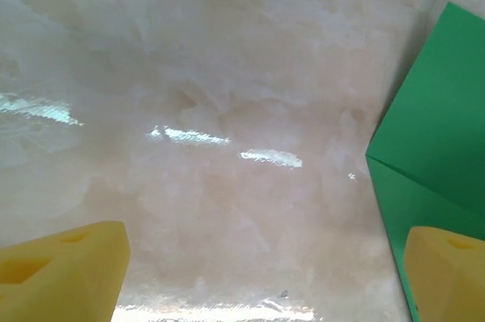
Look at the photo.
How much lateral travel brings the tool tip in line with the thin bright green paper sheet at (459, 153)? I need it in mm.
right by 102
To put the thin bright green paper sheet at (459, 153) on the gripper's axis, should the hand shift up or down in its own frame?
down
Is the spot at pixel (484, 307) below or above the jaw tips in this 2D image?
below
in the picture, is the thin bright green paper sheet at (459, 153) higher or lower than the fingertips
higher
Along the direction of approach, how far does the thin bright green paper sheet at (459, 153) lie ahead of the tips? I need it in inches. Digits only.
3.4
